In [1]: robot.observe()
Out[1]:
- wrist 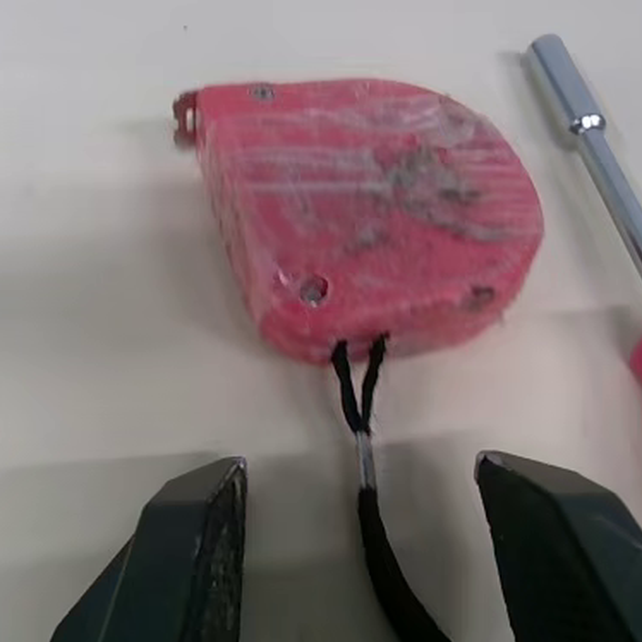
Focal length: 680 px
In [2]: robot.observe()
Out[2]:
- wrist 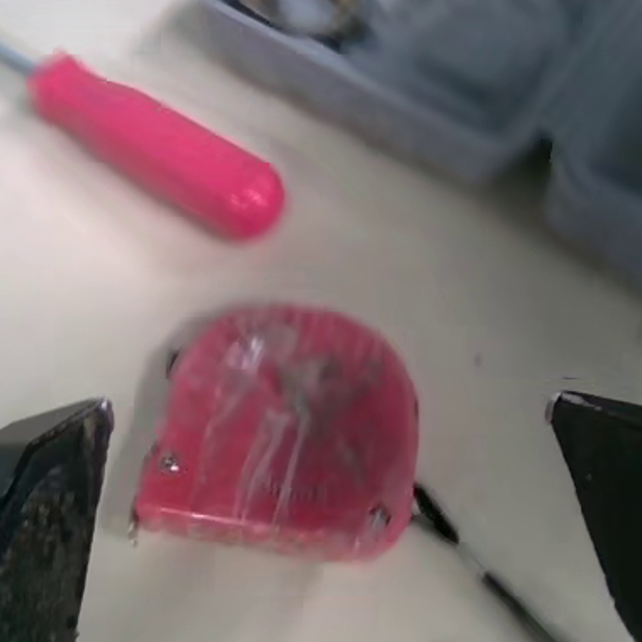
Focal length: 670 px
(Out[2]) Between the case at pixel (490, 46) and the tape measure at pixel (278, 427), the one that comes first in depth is the tape measure.
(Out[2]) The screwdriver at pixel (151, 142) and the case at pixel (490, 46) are 11.2 cm apart.
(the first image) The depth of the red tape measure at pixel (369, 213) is 11.6 cm.
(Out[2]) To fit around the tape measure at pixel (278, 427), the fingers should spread 5.5 cm.
